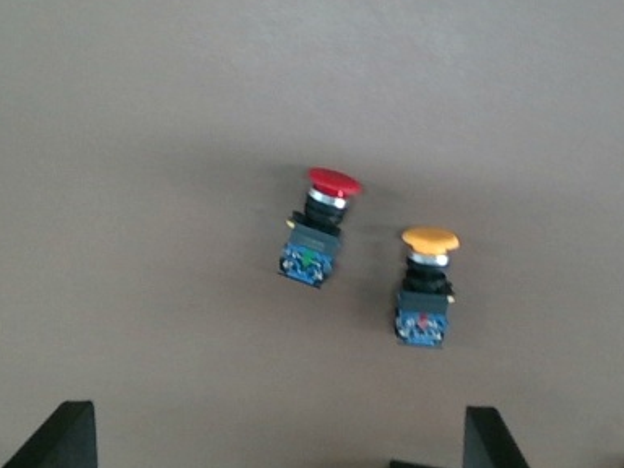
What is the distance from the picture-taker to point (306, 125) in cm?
44.3

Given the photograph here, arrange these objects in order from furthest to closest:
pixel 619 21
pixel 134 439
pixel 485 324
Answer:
pixel 134 439, pixel 485 324, pixel 619 21

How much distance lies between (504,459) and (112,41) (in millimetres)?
405

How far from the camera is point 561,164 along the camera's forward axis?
43.5 cm

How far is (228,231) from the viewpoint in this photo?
466 mm

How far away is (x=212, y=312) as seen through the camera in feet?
1.579

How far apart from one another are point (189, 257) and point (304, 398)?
0.140 metres

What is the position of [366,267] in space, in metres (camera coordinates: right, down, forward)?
(0.040, 0.024, 0.464)

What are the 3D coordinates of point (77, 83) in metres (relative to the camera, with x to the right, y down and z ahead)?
(-0.169, -0.108, 0.449)

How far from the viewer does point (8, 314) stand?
19.49 inches

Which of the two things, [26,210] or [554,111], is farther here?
[26,210]

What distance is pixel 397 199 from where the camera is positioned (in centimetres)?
45.1

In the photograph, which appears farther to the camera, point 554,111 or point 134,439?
point 134,439

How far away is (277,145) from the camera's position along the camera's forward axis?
0.448 meters

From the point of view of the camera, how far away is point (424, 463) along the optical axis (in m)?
0.497

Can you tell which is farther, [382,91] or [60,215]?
[60,215]

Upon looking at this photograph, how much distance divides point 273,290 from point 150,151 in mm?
136

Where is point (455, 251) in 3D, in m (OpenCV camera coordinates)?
(0.104, 0.012, 0.456)

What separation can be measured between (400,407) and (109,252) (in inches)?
9.81

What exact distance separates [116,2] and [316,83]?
5.97 inches

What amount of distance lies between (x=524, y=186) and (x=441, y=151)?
0.209 feet

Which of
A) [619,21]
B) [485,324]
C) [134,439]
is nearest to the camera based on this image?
[619,21]

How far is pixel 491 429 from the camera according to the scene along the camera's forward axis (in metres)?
0.134
